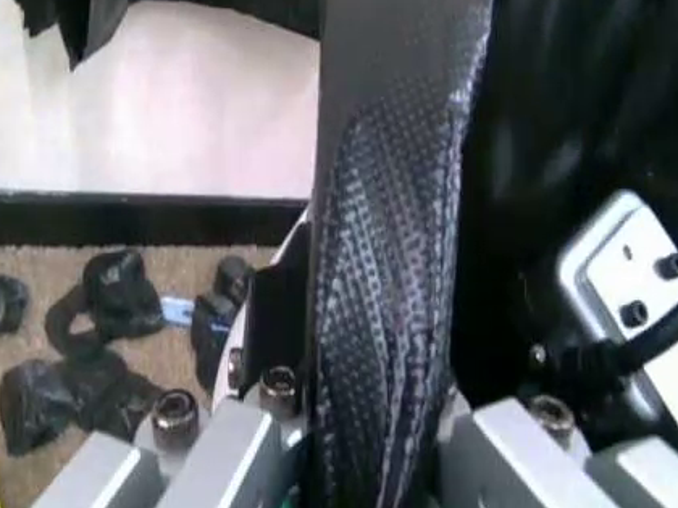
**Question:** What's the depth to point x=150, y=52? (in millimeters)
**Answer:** I'd estimate 457 millimeters.

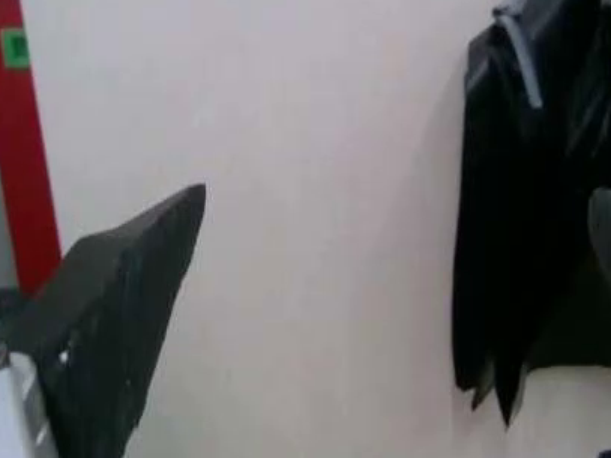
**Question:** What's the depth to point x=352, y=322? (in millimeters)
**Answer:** I'd estimate 565 millimeters.

